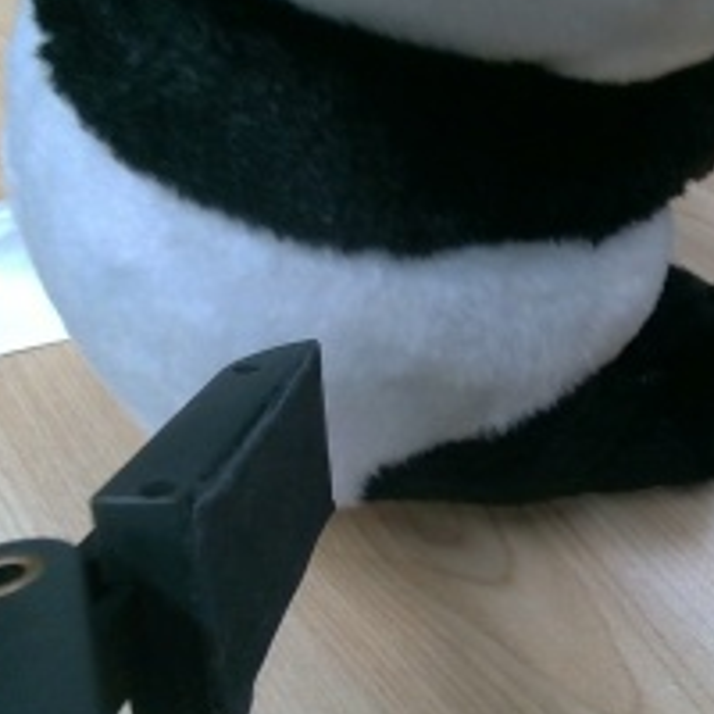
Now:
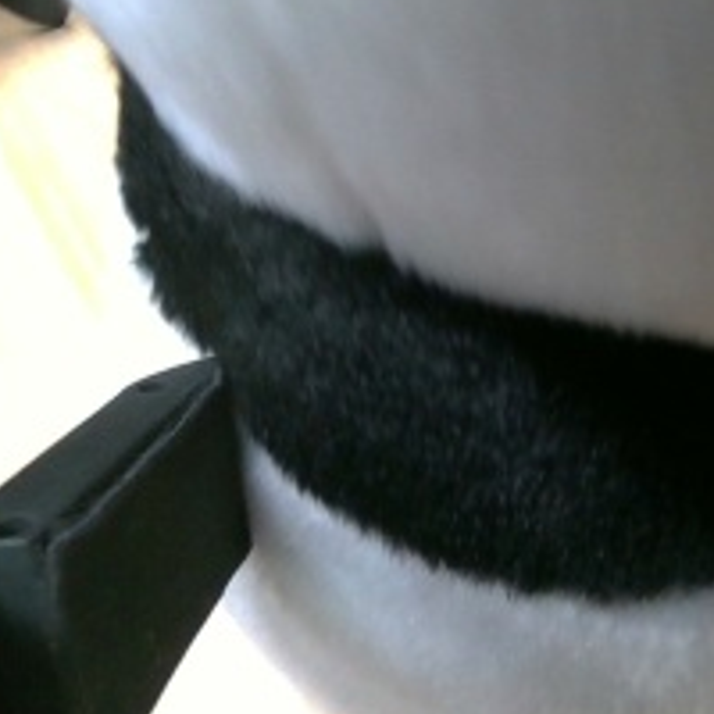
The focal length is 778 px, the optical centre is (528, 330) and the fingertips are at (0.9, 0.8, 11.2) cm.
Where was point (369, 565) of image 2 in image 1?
[236, 247]
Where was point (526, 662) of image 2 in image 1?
[347, 312]
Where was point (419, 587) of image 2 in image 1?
[272, 260]
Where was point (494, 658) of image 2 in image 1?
[325, 311]
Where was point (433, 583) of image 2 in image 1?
[282, 254]
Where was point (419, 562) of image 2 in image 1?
[271, 236]
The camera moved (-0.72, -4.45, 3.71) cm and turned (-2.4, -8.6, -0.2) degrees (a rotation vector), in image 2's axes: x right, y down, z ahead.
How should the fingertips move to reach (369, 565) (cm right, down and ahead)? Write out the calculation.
In image 1: (236, 247)
Lens distortion: small
Corrected for the turn = (236, 247) rotated by (2.4, 8.6, 0.2) degrees = (362, 217)
Parallax in y = 217 - 565 = -348 px
Pixels from centre = 217 - 330 = -113 px
Depth = (focal length * move down - pixels from centre * move ahead) / parallax = (778 * (-4.45) - (-113) * 3.71) / (-348) = (-3462.1 - (-419.23)) / (-348) = -3042.87 / (-348) = 8.7 cm
Right of the camera = (x - centre x) * depth / focal length = (369 - 528) * 8.7 / 778 = -1.8 cm
Down from the camera = (y - centre y) * depth / focal length = (565 - 330) * 8.7 / 778 = 2.6 cm
From the fingertips = (right, down, depth) - fingertips = (-1.8, 2.6, 8.7) - (0.9, 0.8, 11.2) = (-2.7, 1.8, -2.5) cm
Between the fingers? maybe
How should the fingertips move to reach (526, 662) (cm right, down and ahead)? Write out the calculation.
In image 1: (347, 312)
Lens distortion: small
Corrected for the turn = (347, 312) rotated by (2.4, 8.6, 0.2) degrees = (467, 280)
Parallax in y = 280 - 662 = -382 px
Pixels from centre = 280 - 330 = -50 px
Depth = (focal length * move down - pixels from centre * move ahead) / parallax = (778 * (-4.45) - (-50) * 3.71) / (-382) = (-3462.1 - (-185.5)) / (-382) = -3276.6 / (-382) = 8.6 cm
Right of the camera = (x - centre x) * depth / focal length = (526 - 528) * 8.6 / 778 = 0.0 cm
Down from the camera = (y - centre y) * depth / focal length = (662 - 330) * 8.6 / 778 = 3.7 cm
From the fingertips = (right, down, depth) - fingertips = (0.0, 3.7, 8.6) - (0.9, 0.8, 11.2) = (-0.9, 2.9, -2.6) cm
Between the fingers? no
